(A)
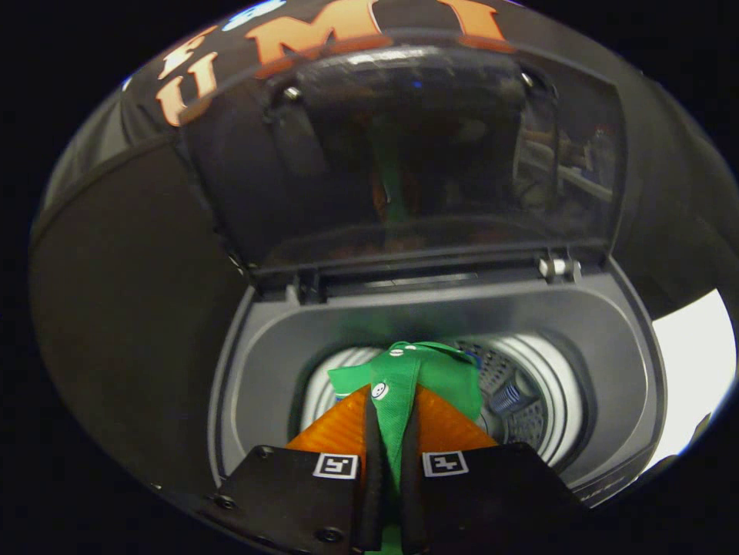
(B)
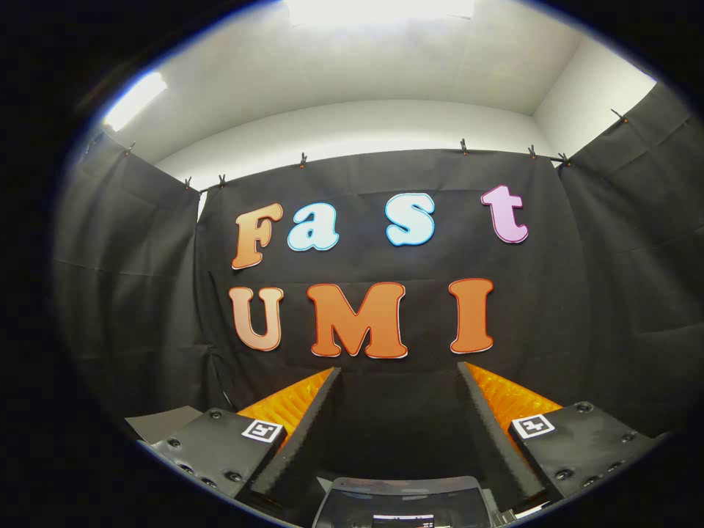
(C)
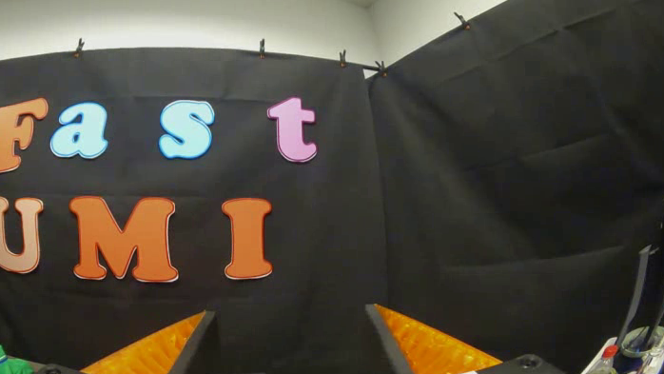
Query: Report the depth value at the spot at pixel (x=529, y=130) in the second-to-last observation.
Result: Looks like 162.8 centimeters.
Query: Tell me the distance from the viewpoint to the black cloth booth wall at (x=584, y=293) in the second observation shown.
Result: 62.8 centimeters.
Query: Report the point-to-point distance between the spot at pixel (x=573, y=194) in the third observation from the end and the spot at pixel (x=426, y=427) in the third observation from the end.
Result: It's about 28.7 centimeters.
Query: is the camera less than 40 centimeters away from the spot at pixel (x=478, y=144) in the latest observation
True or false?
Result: false
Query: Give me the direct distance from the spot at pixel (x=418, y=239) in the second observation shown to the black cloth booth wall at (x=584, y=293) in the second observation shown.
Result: It comes to 77.2 centimeters.
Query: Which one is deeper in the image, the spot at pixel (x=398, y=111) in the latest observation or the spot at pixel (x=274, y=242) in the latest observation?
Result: That would be the spot at pixel (x=398, y=111) in the latest observation.
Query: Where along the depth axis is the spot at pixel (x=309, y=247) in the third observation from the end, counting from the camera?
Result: 28.0 centimeters from the camera.
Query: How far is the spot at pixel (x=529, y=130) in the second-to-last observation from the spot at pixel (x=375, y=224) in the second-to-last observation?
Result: Estimated: 234.8 centimeters.
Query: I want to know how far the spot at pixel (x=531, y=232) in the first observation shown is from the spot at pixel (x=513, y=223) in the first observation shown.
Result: They're about 2.6 centimeters apart.
